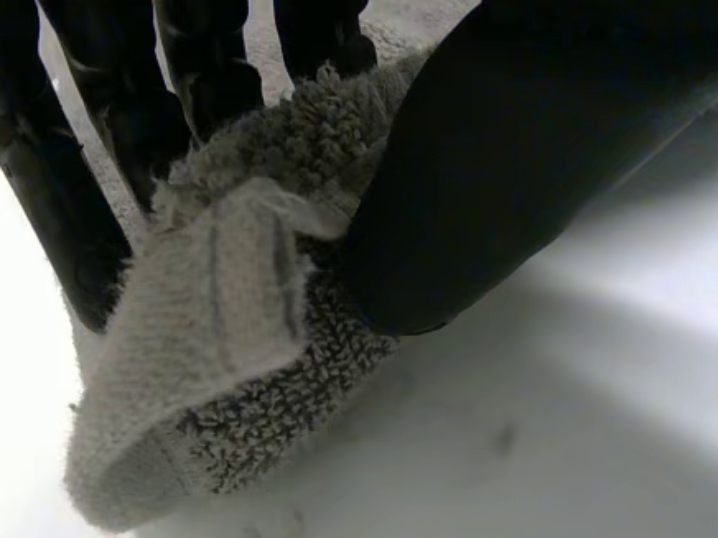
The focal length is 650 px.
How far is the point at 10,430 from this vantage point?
182 mm

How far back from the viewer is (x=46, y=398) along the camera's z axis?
185mm

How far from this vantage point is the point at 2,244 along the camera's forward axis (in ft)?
0.996

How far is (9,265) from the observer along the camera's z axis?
0.276 m

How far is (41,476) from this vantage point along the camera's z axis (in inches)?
6.38

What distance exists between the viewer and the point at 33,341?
0.213m
